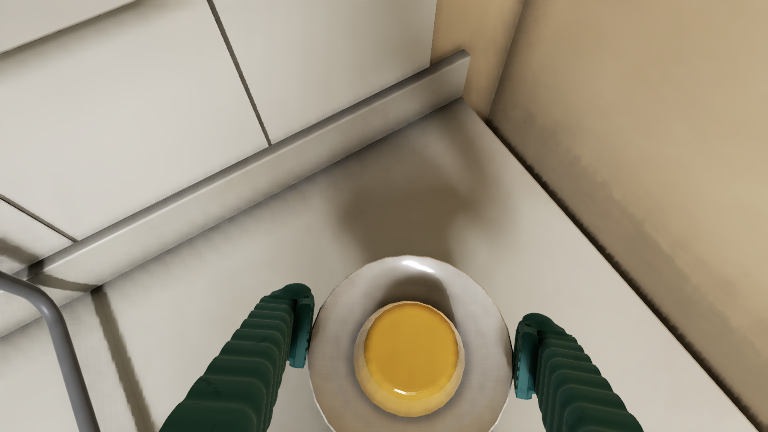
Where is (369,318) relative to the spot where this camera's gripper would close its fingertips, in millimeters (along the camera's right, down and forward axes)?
(-28, -10, 6)

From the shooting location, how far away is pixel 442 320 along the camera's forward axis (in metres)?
0.268

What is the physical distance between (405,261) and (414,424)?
10.4 centimetres

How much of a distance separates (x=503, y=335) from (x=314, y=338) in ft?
0.404

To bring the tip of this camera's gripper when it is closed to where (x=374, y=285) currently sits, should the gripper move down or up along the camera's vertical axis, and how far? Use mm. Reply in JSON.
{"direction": "up", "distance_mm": 29}

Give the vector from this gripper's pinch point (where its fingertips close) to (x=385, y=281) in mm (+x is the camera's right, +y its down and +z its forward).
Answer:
(-17, -32, 22)

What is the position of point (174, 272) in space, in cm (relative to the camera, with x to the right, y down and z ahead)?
(-22.4, 6.0, 48.0)

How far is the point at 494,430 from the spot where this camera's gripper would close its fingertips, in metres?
0.188

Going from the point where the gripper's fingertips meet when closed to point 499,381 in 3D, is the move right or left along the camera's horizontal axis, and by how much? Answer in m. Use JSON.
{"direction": "right", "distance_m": 0.055}

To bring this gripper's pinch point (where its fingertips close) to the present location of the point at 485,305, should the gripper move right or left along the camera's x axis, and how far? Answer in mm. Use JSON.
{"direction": "right", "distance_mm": 50}

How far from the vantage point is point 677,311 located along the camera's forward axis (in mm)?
547

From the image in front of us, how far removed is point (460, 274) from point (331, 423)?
4.94 inches

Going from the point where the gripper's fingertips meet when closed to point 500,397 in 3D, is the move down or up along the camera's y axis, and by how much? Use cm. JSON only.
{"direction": "down", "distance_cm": 3.4}

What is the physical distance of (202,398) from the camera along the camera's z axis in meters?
0.126

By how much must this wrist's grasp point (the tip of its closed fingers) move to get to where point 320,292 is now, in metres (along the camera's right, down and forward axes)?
(-0.085, 0.002, 0.176)

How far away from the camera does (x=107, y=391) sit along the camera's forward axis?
429mm

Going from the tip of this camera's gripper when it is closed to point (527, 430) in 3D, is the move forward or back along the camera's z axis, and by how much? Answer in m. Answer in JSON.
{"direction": "forward", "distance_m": 0.119}

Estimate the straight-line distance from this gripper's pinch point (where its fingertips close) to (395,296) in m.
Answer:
0.031

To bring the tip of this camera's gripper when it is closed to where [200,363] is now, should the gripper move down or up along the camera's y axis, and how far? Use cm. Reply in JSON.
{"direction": "down", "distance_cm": 6.7}

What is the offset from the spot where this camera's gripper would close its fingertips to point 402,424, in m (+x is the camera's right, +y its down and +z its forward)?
(-0.007, 0.052, -0.014)
